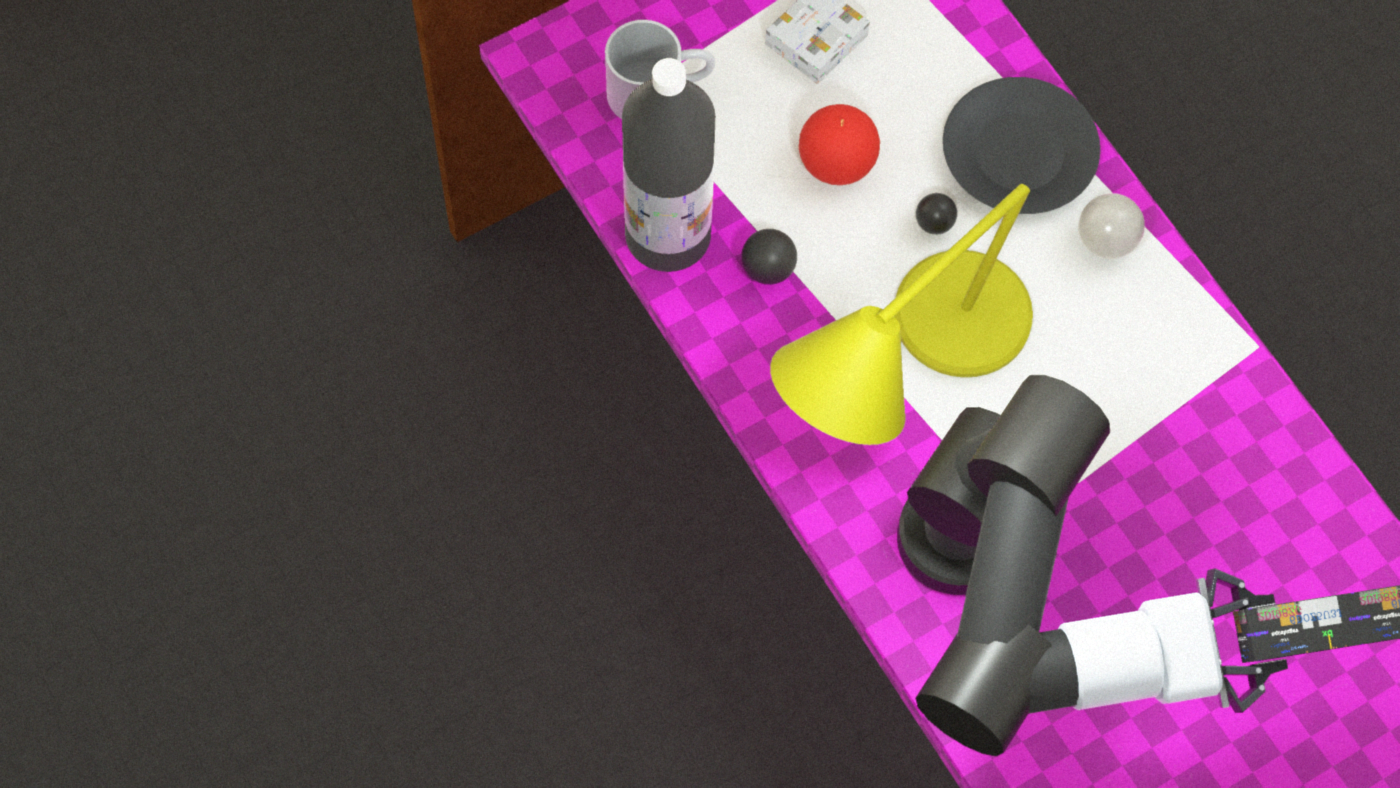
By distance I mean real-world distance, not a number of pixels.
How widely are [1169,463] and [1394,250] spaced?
0.994 meters

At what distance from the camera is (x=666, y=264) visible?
2507mm

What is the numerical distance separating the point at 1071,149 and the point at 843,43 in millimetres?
262

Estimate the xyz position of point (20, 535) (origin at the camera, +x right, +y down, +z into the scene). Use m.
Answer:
(-0.846, 0.176, 3.095)

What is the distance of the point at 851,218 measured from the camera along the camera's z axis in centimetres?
255.0

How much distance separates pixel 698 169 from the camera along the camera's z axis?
235.1 cm

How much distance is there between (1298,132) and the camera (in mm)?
3360

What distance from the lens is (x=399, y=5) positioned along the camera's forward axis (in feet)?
11.228

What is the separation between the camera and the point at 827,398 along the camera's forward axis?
7.344 feet

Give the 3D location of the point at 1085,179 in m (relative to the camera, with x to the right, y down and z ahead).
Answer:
(0.396, -0.220, 2.553)

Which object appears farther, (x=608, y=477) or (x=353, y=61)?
(x=353, y=61)

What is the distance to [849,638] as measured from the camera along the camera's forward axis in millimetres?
3055

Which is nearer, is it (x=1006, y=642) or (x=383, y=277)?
(x=1006, y=642)

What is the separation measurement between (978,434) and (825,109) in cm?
45.4

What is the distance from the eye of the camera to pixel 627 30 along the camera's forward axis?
8.383 feet

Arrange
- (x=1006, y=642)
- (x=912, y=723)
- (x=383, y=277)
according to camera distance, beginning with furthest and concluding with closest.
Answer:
(x=383, y=277) → (x=912, y=723) → (x=1006, y=642)

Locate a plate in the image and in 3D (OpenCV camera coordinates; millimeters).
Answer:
(1021, 143), at (334, -260, 2584)

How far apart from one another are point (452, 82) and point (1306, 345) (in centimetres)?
116.0
